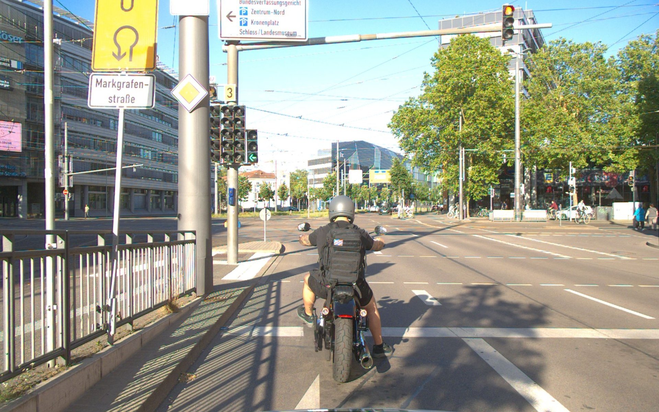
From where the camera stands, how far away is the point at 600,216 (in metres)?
47.8

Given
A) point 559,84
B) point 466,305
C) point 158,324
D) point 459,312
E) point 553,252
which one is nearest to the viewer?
point 158,324

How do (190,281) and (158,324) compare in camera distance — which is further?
(190,281)

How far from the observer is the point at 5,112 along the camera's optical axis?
65691mm

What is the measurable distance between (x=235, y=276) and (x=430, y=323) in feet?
17.2

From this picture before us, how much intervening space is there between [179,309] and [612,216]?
4870cm

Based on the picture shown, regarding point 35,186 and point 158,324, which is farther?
point 35,186

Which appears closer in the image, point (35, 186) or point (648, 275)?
point (648, 275)

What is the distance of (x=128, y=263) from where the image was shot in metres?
13.7

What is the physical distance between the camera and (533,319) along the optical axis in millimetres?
7614

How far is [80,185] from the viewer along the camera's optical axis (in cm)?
7655

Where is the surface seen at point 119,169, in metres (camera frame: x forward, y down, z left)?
(69.07, -4.00, 26.79)

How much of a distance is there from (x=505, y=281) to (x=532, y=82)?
58.6 metres

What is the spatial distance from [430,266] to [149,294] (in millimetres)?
9335

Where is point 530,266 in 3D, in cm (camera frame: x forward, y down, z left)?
(1443, 159, -508)

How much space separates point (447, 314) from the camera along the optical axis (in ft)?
25.8

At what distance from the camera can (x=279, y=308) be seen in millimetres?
8155

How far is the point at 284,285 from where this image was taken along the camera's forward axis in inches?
409

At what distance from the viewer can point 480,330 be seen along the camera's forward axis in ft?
22.6

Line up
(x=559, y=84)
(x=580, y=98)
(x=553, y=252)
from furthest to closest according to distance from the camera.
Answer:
(x=559, y=84), (x=580, y=98), (x=553, y=252)

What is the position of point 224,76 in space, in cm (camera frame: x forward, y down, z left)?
(1387, -300, 276)

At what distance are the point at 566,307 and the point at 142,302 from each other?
6.32 m

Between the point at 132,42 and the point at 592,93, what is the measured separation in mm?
63567
